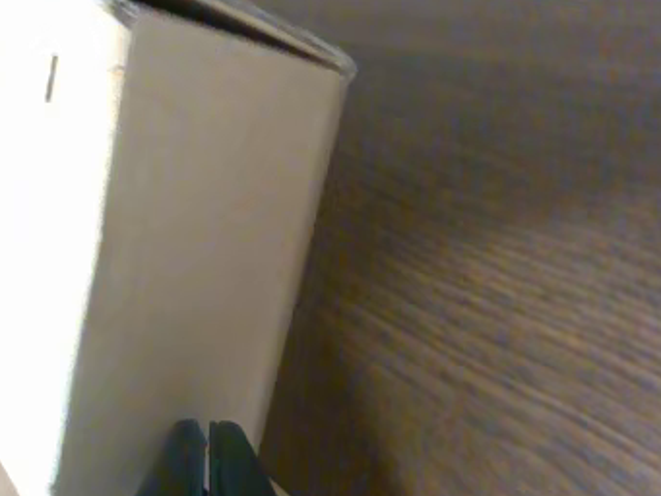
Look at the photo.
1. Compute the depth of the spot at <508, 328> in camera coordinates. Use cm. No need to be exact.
19 cm.
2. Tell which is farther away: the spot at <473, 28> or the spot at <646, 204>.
The spot at <473, 28>.
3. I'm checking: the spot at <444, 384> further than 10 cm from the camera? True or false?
True.
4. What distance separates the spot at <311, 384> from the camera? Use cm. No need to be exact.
24 cm.
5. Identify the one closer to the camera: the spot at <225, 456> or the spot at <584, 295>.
The spot at <225, 456>.
